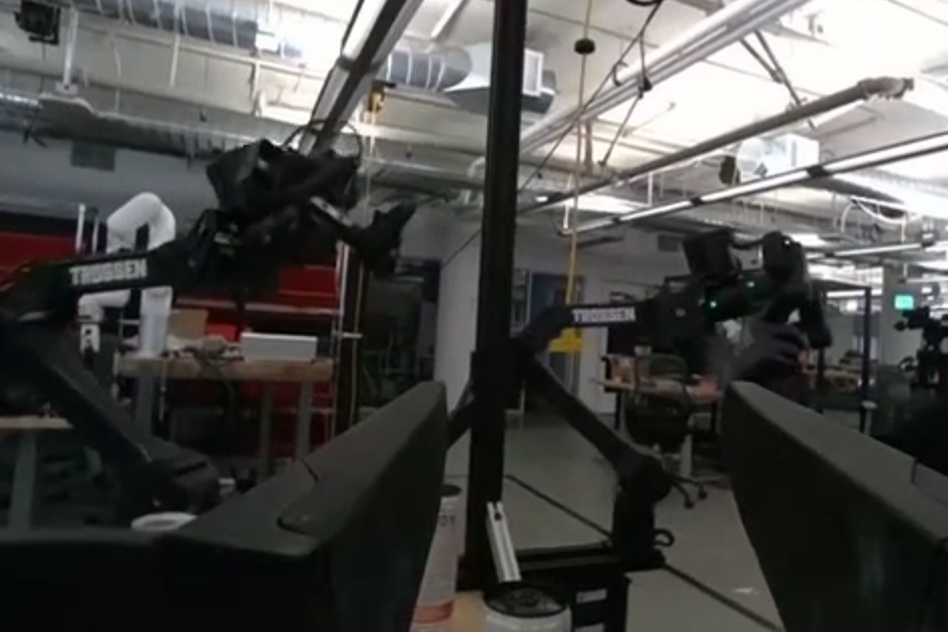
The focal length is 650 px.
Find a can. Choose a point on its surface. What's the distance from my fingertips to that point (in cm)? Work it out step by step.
Where the fingertips would meet: pixel (598, 418), depth ≈ 11.0 cm
Can: pixel (526, 610), depth ≈ 38.5 cm
Forward = object depth − fingertip depth = 38.5 − 11.0 = 27.5 cm
Right of the fingertips ≈ -1.7 cm
Down from the fingertips ≈ 16.3 cm
Straight-line distance = √(forward² + right² + down²) = √(27.5² + (-1.7)² + 16.3²) = 32.0 cm
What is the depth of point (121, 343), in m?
2.60
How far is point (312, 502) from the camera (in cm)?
6.4
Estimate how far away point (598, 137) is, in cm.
463.2
